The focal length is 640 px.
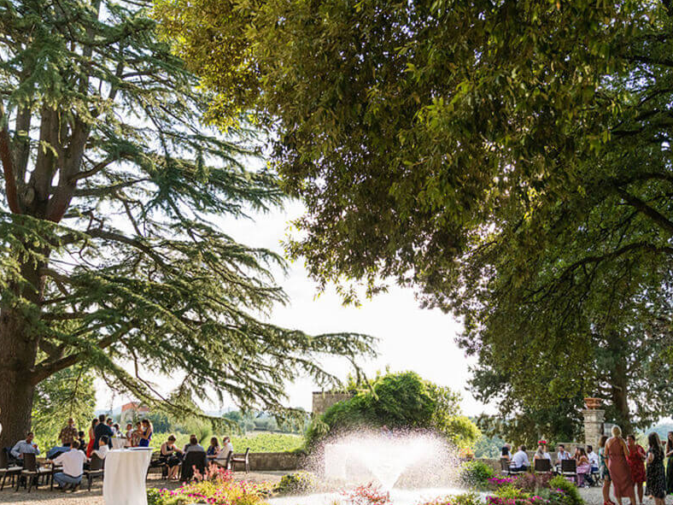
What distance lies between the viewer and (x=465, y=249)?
8609 millimetres

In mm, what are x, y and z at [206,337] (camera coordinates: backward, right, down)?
(-13782, -2752, 1807)

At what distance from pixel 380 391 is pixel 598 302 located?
11153mm

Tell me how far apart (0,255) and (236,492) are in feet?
19.7

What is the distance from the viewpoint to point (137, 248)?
1622 centimetres

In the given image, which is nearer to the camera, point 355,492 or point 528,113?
point 528,113

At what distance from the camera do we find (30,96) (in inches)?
462

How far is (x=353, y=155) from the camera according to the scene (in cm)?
643

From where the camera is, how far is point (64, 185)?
16.8m

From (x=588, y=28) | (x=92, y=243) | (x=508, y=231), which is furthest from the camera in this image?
(x=92, y=243)

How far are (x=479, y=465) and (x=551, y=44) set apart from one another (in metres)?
14.2

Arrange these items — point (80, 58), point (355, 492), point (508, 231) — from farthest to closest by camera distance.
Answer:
point (80, 58) → point (355, 492) → point (508, 231)

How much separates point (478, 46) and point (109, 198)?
13.9m

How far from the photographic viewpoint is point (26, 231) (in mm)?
12494

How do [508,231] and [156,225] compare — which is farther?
[156,225]

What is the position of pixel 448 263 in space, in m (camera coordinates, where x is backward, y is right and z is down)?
(-7.28, 1.30, 0.13)

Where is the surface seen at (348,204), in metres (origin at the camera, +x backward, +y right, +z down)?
(-6.74, 0.14, -0.50)

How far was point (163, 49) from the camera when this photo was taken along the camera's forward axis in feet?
48.8

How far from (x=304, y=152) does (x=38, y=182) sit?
12.7 metres

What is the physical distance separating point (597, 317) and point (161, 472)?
39.3 feet

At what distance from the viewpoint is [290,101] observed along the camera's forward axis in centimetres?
621

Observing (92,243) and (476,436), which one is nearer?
(92,243)

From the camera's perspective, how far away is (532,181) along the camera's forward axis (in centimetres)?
464
